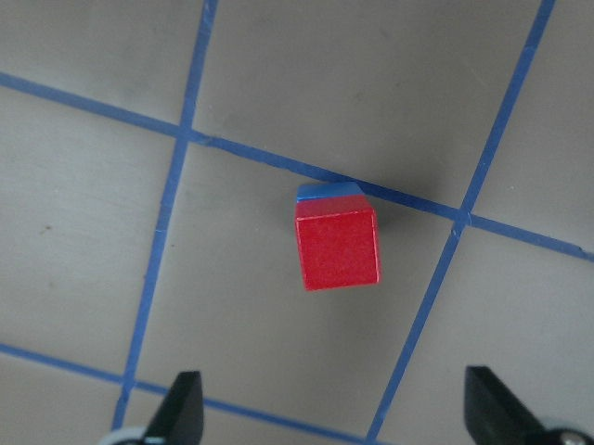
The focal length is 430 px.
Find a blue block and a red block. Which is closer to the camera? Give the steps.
Blue block: pixel (335, 189), depth ~ 32.1 cm
Red block: pixel (335, 227), depth ~ 25.9 cm
Depths: 25.9 < 32.1
Closer to the camera: red block
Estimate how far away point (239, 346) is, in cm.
38.8
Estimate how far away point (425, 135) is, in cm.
33.7
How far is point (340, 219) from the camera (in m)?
0.257
